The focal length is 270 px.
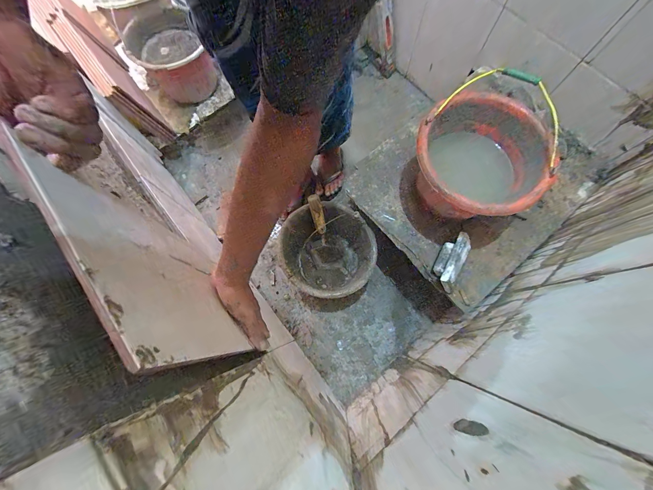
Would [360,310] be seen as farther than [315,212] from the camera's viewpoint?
Yes

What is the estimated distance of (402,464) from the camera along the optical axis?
39.0cm

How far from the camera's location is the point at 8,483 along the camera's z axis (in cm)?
10.3

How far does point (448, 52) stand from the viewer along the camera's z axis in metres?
0.994

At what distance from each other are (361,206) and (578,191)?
628 mm

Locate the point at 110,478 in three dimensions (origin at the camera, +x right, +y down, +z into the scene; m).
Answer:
(-0.106, 0.115, 0.135)

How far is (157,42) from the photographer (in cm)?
97.0

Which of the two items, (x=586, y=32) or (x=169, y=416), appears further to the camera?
(x=586, y=32)

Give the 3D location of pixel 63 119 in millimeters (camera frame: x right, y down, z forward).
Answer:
(-235, -112, 245)

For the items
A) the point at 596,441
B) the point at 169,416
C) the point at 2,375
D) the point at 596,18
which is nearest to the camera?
the point at 2,375

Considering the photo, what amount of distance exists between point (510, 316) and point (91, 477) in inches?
24.32

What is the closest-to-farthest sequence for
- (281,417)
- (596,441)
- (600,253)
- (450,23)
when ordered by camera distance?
1. (596,441)
2. (281,417)
3. (600,253)
4. (450,23)

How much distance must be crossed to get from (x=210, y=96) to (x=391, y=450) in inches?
48.68

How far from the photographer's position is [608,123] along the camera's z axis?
2.471ft

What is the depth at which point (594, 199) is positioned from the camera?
0.740 m

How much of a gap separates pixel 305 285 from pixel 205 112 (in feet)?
2.707

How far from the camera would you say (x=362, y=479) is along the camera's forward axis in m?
0.442

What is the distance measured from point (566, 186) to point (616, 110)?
0.676 feet

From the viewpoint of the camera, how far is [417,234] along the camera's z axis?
724mm

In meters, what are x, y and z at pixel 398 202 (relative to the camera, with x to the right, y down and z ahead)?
(0.201, -0.120, 0.766)

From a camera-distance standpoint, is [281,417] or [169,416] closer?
[169,416]

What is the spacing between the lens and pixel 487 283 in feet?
2.467

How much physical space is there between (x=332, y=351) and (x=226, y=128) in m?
0.924
